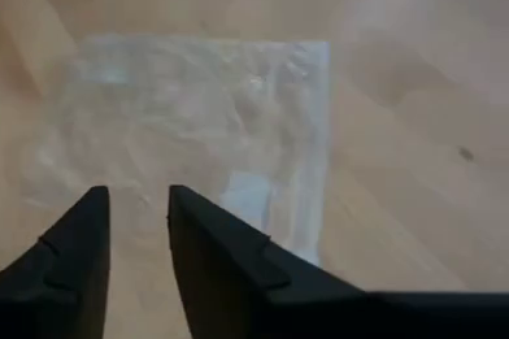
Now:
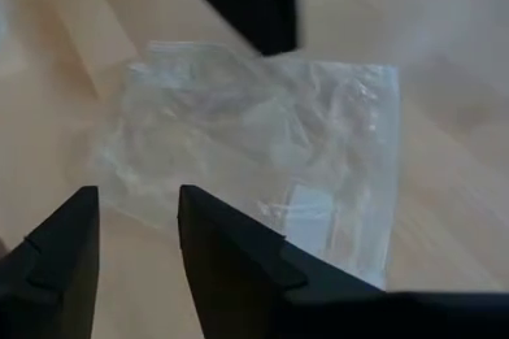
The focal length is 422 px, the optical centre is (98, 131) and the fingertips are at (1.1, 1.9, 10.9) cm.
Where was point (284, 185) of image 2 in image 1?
[221, 172]
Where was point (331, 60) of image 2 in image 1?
[265, 40]
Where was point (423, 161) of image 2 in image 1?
[353, 135]
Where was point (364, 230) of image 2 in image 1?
[298, 208]
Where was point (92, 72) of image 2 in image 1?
[35, 72]
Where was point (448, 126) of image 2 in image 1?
[376, 98]
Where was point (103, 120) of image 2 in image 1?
[45, 120]
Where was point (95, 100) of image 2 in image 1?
[38, 101]
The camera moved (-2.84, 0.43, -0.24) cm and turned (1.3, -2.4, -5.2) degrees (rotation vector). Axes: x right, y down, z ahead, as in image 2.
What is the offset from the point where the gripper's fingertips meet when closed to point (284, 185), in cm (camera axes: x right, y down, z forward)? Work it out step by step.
Same point in image 1: (221, 172)
Lens distortion: small
With the camera's turn undone = (221, 172) rotated by (-1.3, 2.4, 5.2) degrees = (236, 194)
Disparity in x = 236 − 284 = -48 px
Pixels from centre = 236 − 98 = 138 px
Depth = (focal length × move right − pixels from centre × move ahead) ÷ disparity = (422 × (-2.84) − 138 × (-0.24)) ÷ (-48) = (-1198.48 − (-33.12)) ÷ (-48) = -1165.36 ÷ (-48) = 24.3 cm
Right of the camera = (x − centre x) × depth ÷ focal length = (284 − 98) × 24.3 ÷ 422 = 10.7 cm
Down from the camera = (y − centre y) × depth ÷ focal length = (185 − 131) × 24.3 ÷ 422 = 3.1 cm
From the fingertips = (right, down, depth) − fingertips = (10.7, 3.1, 24.3) − (1.1, 1.9, 10.9) = (9.6, 1.2, 13.4) cm
Would the fingertips close on that exact spot? no
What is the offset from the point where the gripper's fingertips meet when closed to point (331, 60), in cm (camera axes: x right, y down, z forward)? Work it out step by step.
Same point in image 1: (265, 40)
Lens distortion: small
With the camera's turn undone = (265, 40) rotated by (-1.3, 2.4, 5.2) degrees = (292, 65)
Disparity in x = 292 − 331 = -39 px
Pixels from centre = 292 − 98 = 194 px
Depth = (focal length × move right − pixels from centre × move ahead) ÷ disparity = (422 × (-2.84) − 194 × (-0.24)) ÷ (-39) = (-1198.48 − (-46.56)) ÷ (-39) = -1151.92 ÷ (-39) = 29.5 cm
Right of the camera ≈ 16.5 cm
Down from the camera ≈ -5.0 cm
From the fingertips = (right, down, depth) − fingertips = (16.5, -5.0, 29.5) − (1.1, 1.9, 10.9) = (15.4, -6.9, 18.6) cm
Would the fingertips close on that exact spot? no
